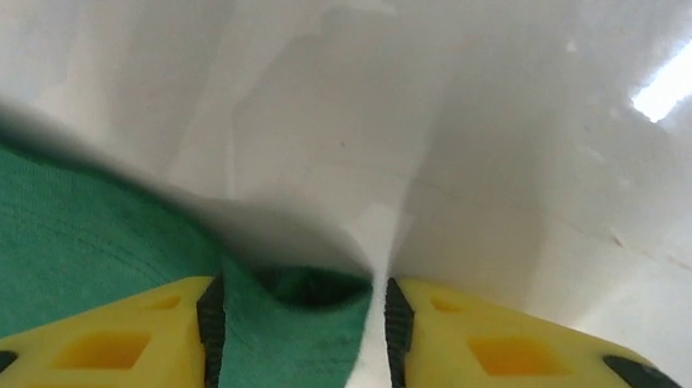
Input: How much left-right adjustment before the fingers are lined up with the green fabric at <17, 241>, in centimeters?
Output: Something like 6.6cm to the left.
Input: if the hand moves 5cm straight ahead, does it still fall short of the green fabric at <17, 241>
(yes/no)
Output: No
